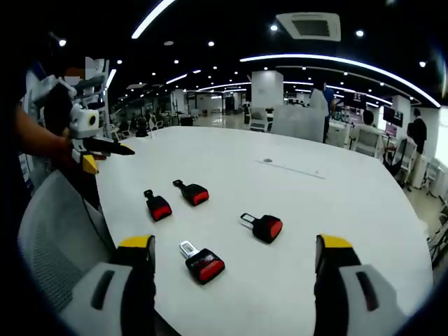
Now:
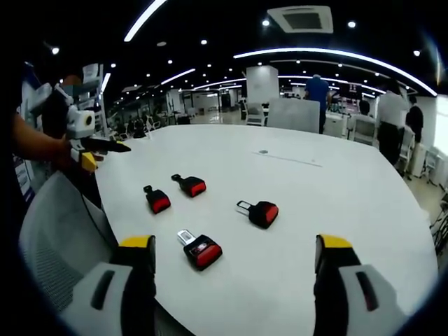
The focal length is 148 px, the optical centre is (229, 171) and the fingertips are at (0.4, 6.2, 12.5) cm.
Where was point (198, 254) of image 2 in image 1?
[201, 269]
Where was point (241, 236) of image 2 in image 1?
[245, 250]
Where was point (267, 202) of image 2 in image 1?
[272, 216]
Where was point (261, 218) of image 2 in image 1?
[265, 233]
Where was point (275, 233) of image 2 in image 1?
[279, 248]
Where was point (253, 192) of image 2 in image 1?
[257, 203]
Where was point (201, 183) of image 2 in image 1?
[204, 192]
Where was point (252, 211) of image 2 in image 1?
[256, 224]
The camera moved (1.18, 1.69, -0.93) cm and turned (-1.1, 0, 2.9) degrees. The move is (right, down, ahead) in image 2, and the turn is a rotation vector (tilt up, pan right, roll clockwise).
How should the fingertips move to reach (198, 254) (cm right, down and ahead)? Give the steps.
In image 1: (201, 269)
Lens distortion: too large to triangulate
Estimated depth: about 18.8 cm
Right of the camera: about -4.5 cm
Down from the camera: about 12.1 cm
Offset = (right, down, depth) - fingertips = (-4.5, 12.1, 18.8) - (0.4, 6.2, 12.5) = (-4.9, 5.9, 6.3) cm
Between the fingers? no
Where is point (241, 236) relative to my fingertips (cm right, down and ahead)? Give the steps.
In image 1: (245, 250)
Lens distortion: too large to triangulate
Estimated depth: about 24.8 cm
Right of the camera: about 2.2 cm
Down from the camera: about 11.6 cm
Offset = (right, down, depth) - fingertips = (2.2, 11.6, 24.8) - (0.4, 6.2, 12.5) = (1.8, 5.4, 12.3) cm
Between the fingers? no
